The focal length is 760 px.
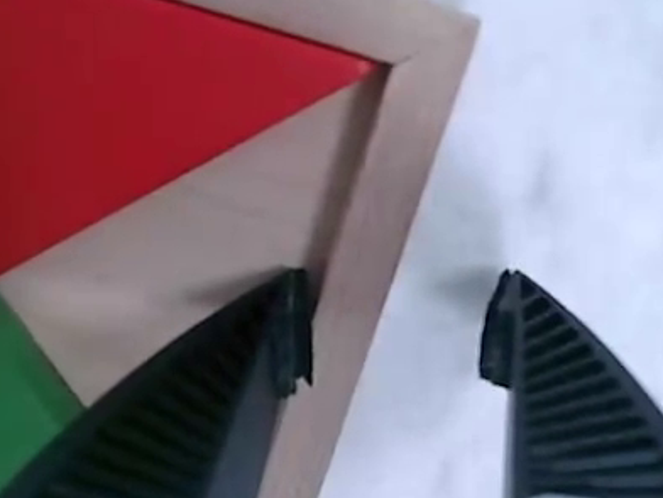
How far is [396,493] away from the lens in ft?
0.459

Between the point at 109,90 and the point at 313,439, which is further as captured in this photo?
the point at 313,439

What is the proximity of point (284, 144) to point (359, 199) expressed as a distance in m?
0.014

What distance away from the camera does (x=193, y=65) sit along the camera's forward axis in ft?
0.356

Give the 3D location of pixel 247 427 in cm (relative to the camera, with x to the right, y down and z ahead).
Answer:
(-1.1, 2.4, 10.6)

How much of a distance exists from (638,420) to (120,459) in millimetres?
62

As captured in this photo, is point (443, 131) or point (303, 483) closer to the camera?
point (443, 131)

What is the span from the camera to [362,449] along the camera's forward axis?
137 millimetres

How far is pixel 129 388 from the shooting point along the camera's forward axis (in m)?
0.101

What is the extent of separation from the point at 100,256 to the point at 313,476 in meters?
0.053

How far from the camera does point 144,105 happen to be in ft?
0.364

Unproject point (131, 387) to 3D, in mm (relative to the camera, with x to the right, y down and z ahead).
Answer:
(-26, 18, 101)

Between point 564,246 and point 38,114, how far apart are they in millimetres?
83

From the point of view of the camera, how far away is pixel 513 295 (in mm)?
116

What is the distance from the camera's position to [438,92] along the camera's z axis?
0.111 meters

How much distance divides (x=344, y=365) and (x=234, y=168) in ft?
0.122

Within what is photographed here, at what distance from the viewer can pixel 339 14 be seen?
10.6cm

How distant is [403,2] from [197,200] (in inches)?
1.76

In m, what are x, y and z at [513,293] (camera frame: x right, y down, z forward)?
(0.028, 0.007, 0.116)

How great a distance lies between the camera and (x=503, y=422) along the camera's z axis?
5.28 inches
